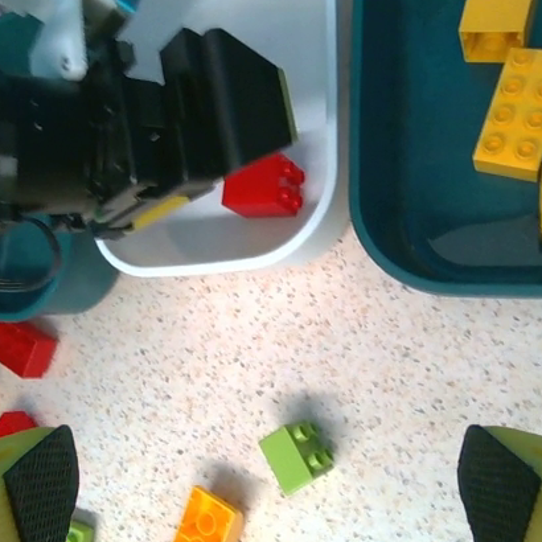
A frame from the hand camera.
1. jaws left of the orange-yellow lego at (212, 525)?
[a] No
[b] Yes
[a]
2. Pretend the robot grabs the yellow brick at (529, 93) and brings it to the orange-yellow lego at (212, 525). Does the gripper carry it left or right in the frame?
[a] right
[b] left
[b]
3. Does the green brick at (298, 456) need to move down or up in the image so that it reaches the yellow brick at (529, 93)?
[a] up
[b] down
[a]
4. Sideways direction to move the gripper toward the green brick at (298, 456)?
[a] right
[b] left
[a]
5. Toward the orange-yellow lego at (212, 525) in the image: is the yellow brick at (529, 93) moved up or down?
[a] up
[b] down
[b]
